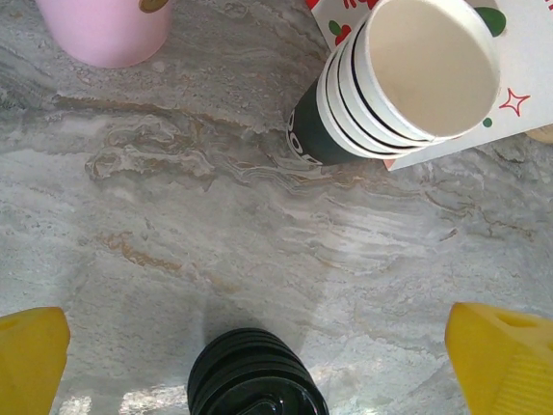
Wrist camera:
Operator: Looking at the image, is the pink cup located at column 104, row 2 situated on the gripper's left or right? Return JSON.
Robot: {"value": "left"}
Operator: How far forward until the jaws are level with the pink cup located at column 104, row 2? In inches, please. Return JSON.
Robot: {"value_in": 7.4}
